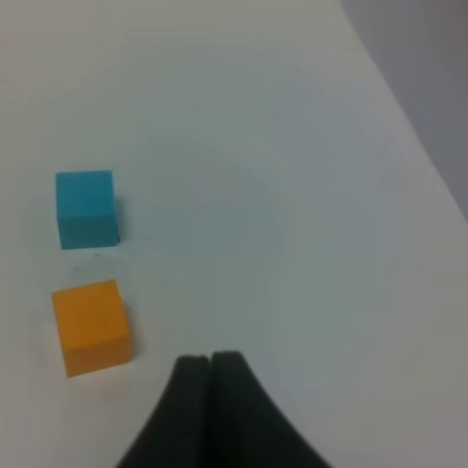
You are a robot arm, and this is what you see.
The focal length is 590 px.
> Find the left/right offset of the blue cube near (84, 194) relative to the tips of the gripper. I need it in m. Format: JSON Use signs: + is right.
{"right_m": -0.065}
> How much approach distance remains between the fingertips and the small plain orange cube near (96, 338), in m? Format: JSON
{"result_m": 0.202}
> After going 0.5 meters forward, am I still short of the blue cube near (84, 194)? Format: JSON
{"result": false}
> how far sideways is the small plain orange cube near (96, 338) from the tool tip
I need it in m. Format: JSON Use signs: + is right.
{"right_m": -0.049}
